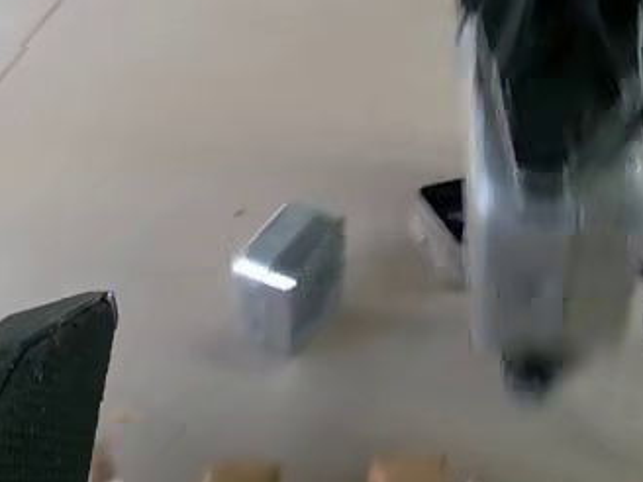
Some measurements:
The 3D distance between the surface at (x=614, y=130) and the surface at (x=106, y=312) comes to 0.079 meters.
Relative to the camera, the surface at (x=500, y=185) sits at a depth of 0.119 meters.
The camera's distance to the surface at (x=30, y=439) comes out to 0.073 meters.
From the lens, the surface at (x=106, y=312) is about 0.099 meters away.
